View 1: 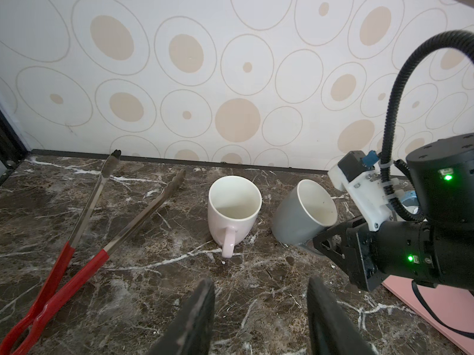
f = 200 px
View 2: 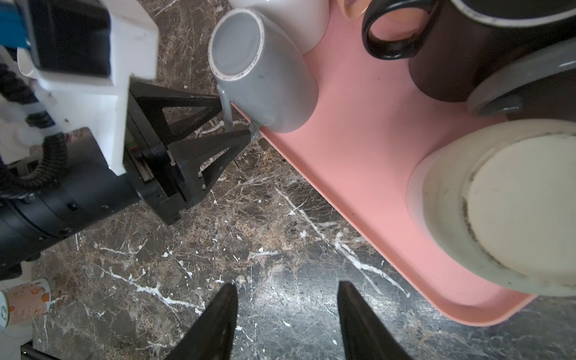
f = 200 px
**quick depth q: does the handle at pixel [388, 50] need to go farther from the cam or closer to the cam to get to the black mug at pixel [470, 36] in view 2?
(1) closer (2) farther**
1

